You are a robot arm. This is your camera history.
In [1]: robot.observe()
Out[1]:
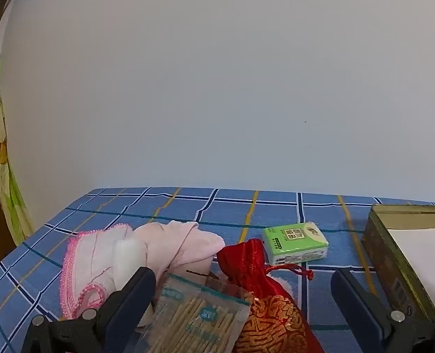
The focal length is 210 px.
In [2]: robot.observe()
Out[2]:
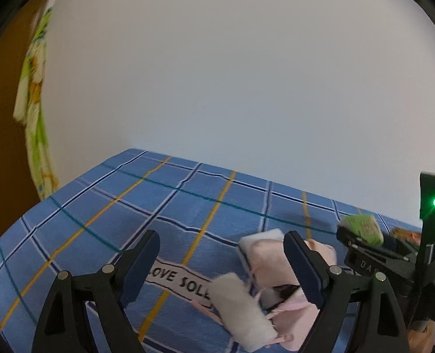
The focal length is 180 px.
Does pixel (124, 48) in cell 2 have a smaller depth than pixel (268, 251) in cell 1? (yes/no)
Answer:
no
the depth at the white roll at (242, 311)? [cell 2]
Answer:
11.5 cm
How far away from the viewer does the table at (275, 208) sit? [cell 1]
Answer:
36.0 cm
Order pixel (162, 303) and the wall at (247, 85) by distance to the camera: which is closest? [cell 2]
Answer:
pixel (162, 303)
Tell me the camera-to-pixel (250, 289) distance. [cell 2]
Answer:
16.1 cm
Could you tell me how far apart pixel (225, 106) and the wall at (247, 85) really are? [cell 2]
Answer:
6.4 cm
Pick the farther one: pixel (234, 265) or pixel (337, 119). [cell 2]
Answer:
pixel (337, 119)
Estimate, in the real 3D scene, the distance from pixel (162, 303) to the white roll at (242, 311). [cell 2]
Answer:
7.7 cm
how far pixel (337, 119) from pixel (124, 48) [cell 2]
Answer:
53.4 cm
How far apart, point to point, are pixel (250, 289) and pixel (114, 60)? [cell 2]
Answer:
58.1 cm
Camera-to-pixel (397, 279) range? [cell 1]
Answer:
13.4 cm
